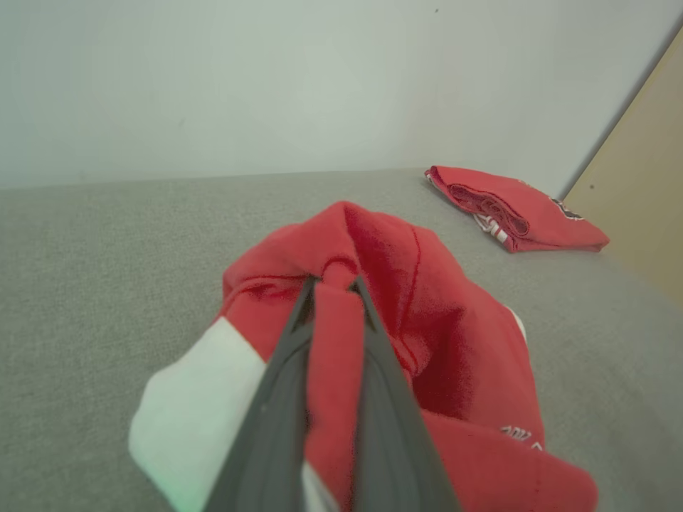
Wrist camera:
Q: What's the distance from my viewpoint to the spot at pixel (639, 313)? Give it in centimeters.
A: That's 35.7 centimeters.
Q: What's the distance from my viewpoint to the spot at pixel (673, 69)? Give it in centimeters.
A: That's 94.2 centimeters.
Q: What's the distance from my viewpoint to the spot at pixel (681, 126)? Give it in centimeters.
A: That's 93.7 centimeters.
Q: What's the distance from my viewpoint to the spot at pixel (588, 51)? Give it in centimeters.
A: That's 80.2 centimeters.
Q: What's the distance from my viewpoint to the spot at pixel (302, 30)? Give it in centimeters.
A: That's 45.6 centimeters.
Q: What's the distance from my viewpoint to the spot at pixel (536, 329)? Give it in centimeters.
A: That's 28.0 centimeters.
